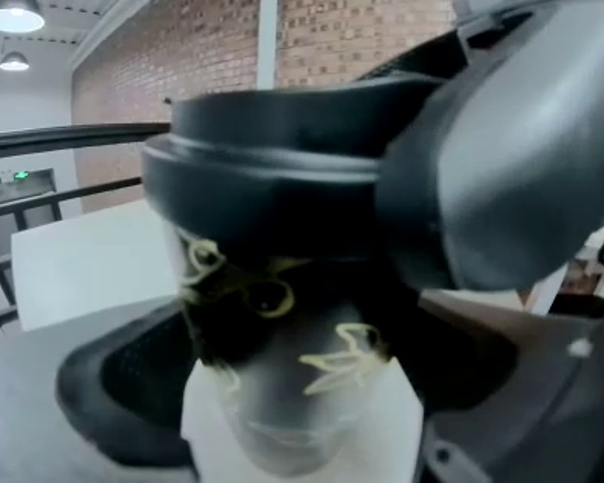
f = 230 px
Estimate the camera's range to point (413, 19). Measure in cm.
68.2 cm
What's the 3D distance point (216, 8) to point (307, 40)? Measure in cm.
80.7 cm
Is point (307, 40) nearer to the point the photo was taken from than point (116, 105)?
Yes
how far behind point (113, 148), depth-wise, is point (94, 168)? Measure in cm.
49.4 cm
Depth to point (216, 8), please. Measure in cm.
99.2 cm
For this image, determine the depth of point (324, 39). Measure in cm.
87.6 cm
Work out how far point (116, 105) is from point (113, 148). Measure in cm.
54.8 cm
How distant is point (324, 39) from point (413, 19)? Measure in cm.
44.6 cm
